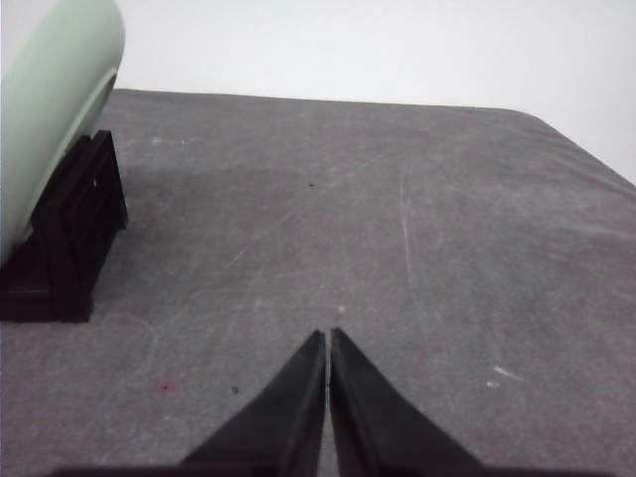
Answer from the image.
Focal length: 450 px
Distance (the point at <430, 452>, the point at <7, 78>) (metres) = 0.212
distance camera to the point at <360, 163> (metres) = 0.513
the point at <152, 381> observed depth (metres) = 0.245
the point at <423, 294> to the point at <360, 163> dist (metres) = 0.228
